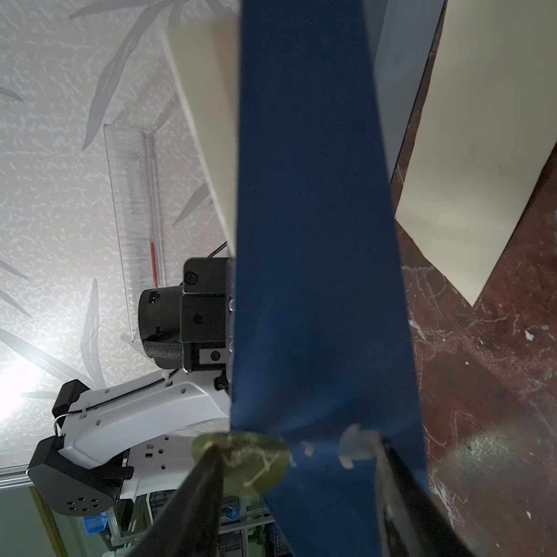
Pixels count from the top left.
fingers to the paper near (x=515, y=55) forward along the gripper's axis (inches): 7.0
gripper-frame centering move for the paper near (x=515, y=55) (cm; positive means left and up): -13.9, 11.9
